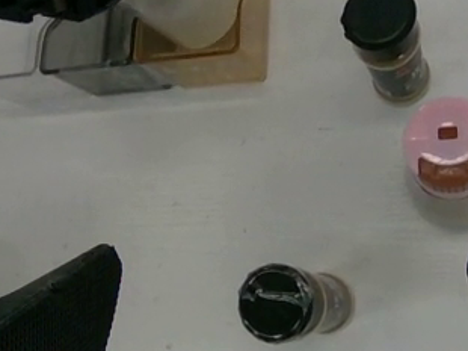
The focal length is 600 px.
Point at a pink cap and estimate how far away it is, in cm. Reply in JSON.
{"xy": [450, 135], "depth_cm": 29.7}
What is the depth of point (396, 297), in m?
0.39
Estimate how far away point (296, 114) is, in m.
0.44
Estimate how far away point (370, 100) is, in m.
0.43
